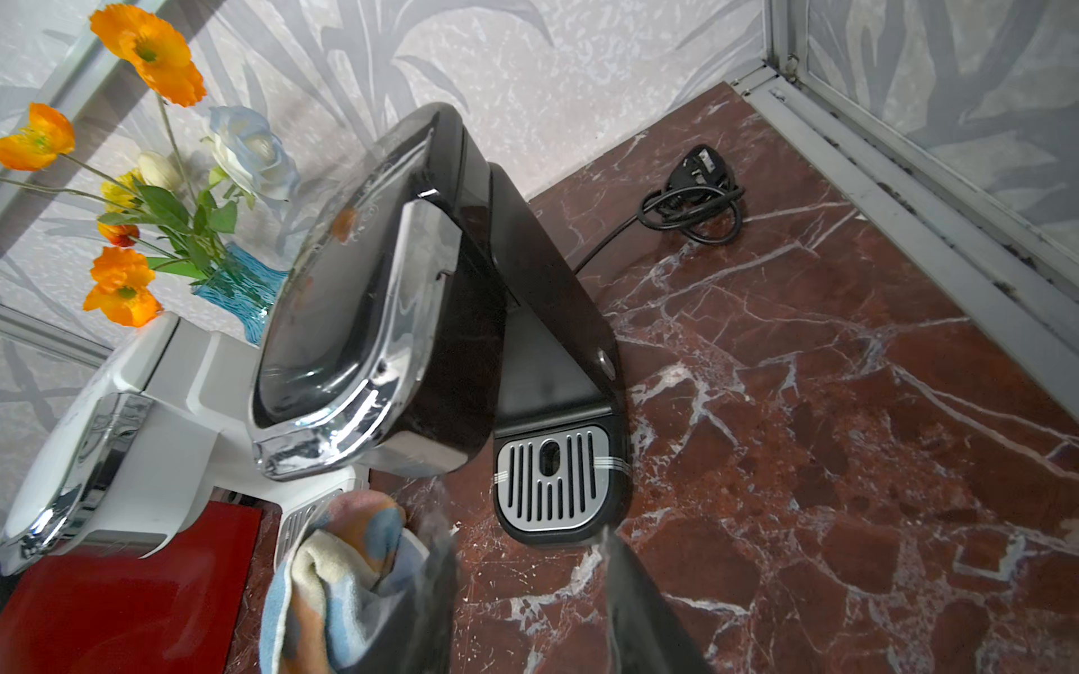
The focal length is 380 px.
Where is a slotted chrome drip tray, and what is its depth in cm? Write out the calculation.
Position in the image: (552, 471)
Edge pixels: (497, 493), (628, 468)
Size in the image = √((628 − 497)² + (493 − 468)²) = 133 px
Actual size ≈ 11.2 cm
Depth = focal length × actual size ÷ size in the image = 380 × 11.2 ÷ 133 = 32.0 cm
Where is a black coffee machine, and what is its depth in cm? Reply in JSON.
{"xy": [440, 340], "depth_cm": 15.6}
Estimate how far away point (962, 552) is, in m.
0.20
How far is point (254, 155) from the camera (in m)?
0.38
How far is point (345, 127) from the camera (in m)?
0.50
